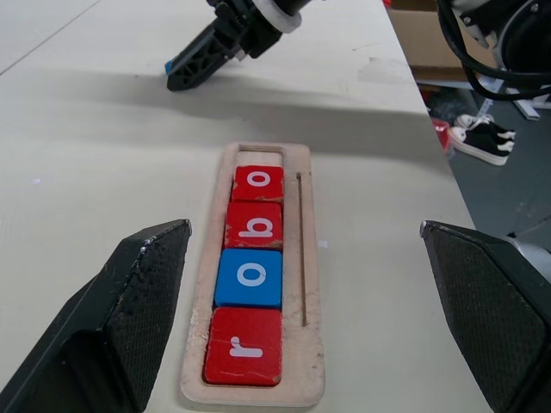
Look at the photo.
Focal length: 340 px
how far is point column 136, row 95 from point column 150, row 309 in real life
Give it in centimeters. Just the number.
26.3

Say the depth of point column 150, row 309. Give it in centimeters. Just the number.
7.2

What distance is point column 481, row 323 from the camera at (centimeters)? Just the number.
7.3

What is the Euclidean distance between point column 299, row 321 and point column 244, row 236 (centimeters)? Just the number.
5.2

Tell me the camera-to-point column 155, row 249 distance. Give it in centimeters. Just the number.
7.7

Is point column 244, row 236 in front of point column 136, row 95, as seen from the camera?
Yes.

